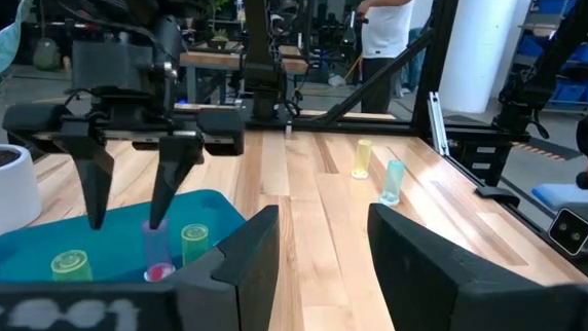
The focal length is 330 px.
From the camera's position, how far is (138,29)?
0.876 ft

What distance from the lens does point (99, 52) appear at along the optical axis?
0.223 metres

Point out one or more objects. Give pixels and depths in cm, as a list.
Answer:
- pink bottle (156, 253): 28.3 cm

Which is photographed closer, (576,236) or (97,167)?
(97,167)

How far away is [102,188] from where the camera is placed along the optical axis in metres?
0.270

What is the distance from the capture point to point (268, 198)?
0.468 meters

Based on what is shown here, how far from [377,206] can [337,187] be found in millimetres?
415

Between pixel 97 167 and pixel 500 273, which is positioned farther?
pixel 97 167

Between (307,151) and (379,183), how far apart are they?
16.4cm

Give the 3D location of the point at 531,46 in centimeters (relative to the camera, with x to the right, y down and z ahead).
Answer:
(267.1, -133.2, 365.2)

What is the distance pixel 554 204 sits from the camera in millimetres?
428

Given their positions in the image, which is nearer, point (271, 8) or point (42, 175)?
point (42, 175)

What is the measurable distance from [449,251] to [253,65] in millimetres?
644

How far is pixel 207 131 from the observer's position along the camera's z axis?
0.901 feet

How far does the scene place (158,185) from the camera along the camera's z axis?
0.266 metres

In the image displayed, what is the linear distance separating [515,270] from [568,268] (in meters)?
0.070

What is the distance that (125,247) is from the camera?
0.304m

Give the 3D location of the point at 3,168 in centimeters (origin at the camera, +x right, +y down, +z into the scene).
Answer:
(-30.0, 0.3, 34.4)
